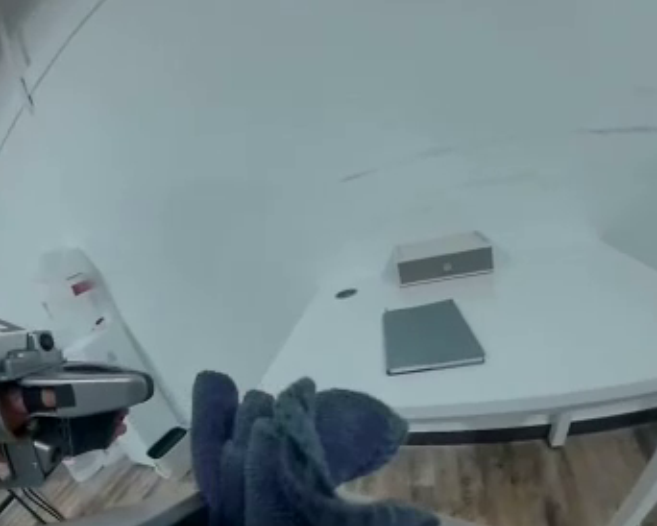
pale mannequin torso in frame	false
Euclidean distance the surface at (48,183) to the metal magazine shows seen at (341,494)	no metal magazine shows visible
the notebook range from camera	48.5 cm
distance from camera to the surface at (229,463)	7.5 cm
